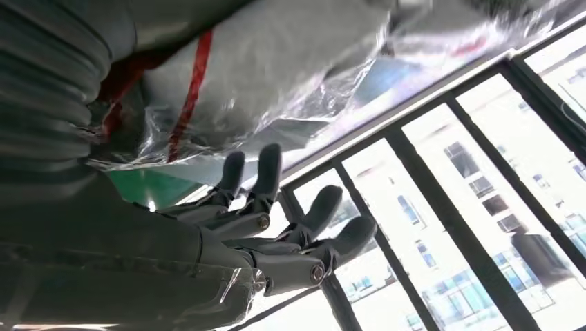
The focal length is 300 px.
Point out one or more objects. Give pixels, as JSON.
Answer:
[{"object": "parcel", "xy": [276, 62]}]

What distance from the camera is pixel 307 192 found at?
268.0cm
